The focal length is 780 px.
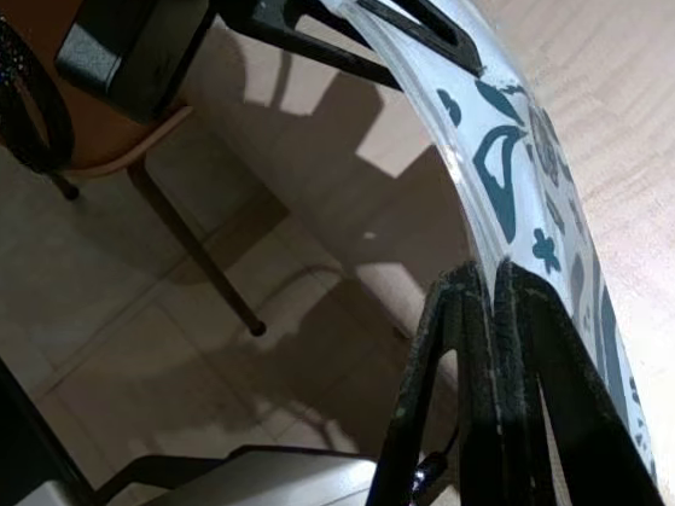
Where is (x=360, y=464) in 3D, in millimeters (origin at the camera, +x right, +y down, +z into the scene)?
(26, 226, 824)

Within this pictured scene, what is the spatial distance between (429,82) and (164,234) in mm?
1118

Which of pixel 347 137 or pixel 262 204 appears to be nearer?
pixel 347 137

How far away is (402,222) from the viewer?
1.167 feet

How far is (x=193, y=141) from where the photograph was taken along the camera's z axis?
132.6 centimetres

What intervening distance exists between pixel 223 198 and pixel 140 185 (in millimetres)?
426

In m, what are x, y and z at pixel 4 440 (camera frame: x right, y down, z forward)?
(-0.228, 0.130, 0.557)

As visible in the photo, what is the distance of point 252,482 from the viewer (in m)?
0.840

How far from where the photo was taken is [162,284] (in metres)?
1.245

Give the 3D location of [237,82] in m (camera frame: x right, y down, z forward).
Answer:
(-0.049, -0.086, 0.411)

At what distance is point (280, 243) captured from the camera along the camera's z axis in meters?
1.222

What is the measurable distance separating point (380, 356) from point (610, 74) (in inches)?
31.43

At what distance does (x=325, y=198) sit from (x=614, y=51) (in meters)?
0.152

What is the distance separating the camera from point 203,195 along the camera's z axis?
1284 millimetres

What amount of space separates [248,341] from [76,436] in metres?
0.294

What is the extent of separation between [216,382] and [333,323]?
0.634ft

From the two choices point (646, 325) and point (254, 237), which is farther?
point (254, 237)

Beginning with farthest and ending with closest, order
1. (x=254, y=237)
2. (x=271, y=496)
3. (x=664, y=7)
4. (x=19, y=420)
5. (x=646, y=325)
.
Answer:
(x=254, y=237) → (x=271, y=496) → (x=19, y=420) → (x=664, y=7) → (x=646, y=325)

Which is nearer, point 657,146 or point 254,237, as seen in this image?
point 657,146

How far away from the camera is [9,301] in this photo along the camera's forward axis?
4.277 feet

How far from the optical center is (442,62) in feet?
0.686

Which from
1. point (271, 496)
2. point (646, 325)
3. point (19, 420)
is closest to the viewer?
point (646, 325)

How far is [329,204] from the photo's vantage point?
1.234 feet
